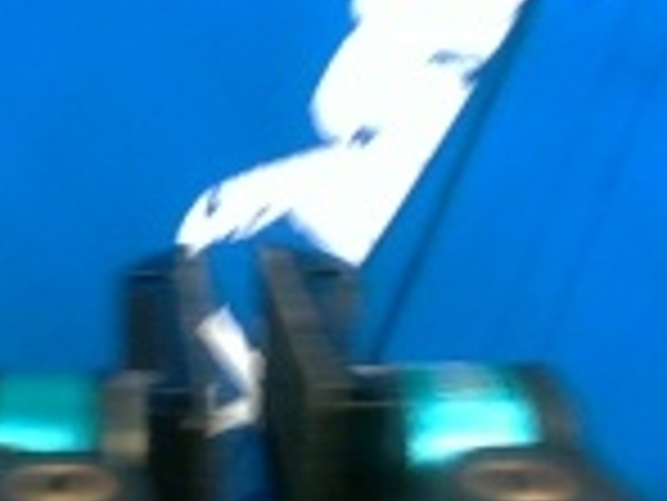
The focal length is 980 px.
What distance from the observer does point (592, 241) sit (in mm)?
146

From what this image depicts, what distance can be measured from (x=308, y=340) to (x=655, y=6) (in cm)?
9.7

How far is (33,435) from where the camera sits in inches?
3.11

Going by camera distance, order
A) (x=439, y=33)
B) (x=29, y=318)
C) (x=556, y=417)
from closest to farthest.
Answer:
(x=556, y=417)
(x=29, y=318)
(x=439, y=33)

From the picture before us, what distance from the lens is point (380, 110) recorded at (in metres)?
0.151

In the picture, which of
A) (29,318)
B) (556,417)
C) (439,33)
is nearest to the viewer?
(556,417)

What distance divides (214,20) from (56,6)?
0.98 inches

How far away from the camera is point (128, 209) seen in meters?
0.140

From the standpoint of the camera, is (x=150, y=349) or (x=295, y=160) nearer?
(x=150, y=349)

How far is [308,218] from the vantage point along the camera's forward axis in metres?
0.142

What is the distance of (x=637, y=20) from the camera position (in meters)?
0.162

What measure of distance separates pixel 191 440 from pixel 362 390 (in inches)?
0.61

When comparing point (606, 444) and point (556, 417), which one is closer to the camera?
point (556, 417)

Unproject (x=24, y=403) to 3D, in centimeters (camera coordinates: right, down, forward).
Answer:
(-2.7, 1.3, 8.2)

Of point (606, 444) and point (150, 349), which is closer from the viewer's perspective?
point (150, 349)

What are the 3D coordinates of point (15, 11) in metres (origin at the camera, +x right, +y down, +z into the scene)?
(-0.050, -0.038, 0.151)

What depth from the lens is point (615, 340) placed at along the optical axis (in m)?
0.140

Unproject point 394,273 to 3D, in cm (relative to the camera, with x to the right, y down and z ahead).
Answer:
(0.8, 0.3, 14.1)

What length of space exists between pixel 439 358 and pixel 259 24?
6.0 centimetres

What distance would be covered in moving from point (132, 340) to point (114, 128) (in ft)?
0.184

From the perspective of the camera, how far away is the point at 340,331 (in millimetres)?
98

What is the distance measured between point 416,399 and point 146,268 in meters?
0.038

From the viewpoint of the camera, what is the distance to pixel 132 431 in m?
0.080
